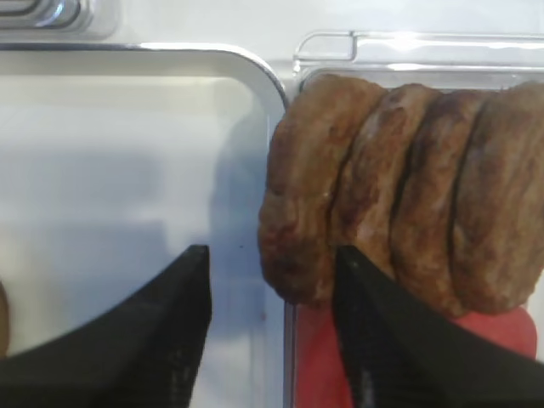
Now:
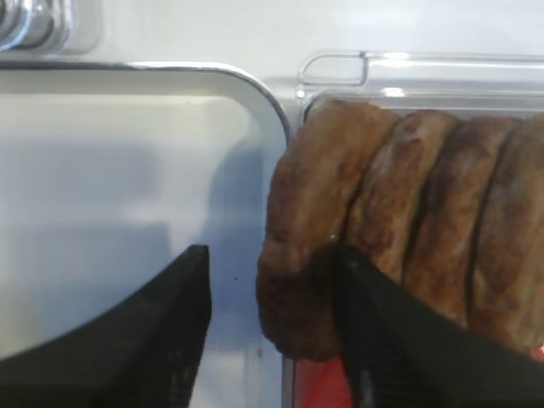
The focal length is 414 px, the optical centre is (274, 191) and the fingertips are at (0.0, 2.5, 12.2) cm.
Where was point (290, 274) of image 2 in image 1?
[287, 222]
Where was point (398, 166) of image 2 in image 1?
[383, 131]
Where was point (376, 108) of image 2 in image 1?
[365, 81]
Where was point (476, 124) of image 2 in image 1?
[455, 95]
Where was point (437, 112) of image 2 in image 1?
[421, 85]
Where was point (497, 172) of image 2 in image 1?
[473, 136]
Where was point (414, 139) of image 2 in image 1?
[398, 108]
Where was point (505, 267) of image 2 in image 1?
[480, 220]
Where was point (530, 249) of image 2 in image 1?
[503, 203]
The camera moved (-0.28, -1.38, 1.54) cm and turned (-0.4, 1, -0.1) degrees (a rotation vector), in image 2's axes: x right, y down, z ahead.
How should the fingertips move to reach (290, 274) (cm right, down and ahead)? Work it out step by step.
Same point in image 1: (287, 222)
Lens distortion: small
Without the rotation = (287, 222) rotated by (0.4, -1, 0.1) degrees = (280, 219)
Shift in y = 219 − 274 = -55 px
Pixels from centre = 219 − 191 = 28 px
Depth = (focal length × move down − pixels from centre × move ahead) / shift = (414 × (-1.38) − 28 × 1.54) / (-55) = (-571.32 − 43.12) / (-55) = -614.44 / (-55) = 11.2 cm
Right of the camera = (x − centre x) × depth / focal length = (290 − 274) × 11.2 / 414 = 0.4 cm
Down from the camera = (y − centre y) × depth / focal length = (274 − 191) × 11.2 / 414 = 2.2 cm
Offset = (right, down, depth) − fingertips = (0.4, 2.2, 11.2) − (0.0, 2.5, 12.2) = (0.4, -0.3, -1.0) cm
Between the fingers? yes
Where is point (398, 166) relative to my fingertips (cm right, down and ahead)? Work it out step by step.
Same point in image 1: (383, 131)
Lens distortion: small
Without the rotation = (383, 131) rotated by (0.4, -1, 0.1) degrees = (376, 129)
Shift in y = 129 − 166 = -37 px
Pixels from centre = 129 − 191 = -62 px
Depth = (focal length × move down − pixels from centre × move ahead) / shift = (414 × (-1.38) − (-62) × 1.54) / (-37) = (-571.32 − (-95.48)) / (-37) = -475.84 / (-37) = 12.9 cm
Right of the camera = (x − centre x) × depth / focal length = (398 − 274) × 12.9 / 414 = 3.9 cm
Down from the camera = (y − centre y) × depth / focal length = (166 − 191) × 12.9 / 414 = -0.8 cm
Offset = (right, down, depth) − fingertips = (3.9, -0.8, 12.9) − (0.0, 2.5, 12.2) = (3.9, -3.3, 0.7) cm
Between the fingers? no
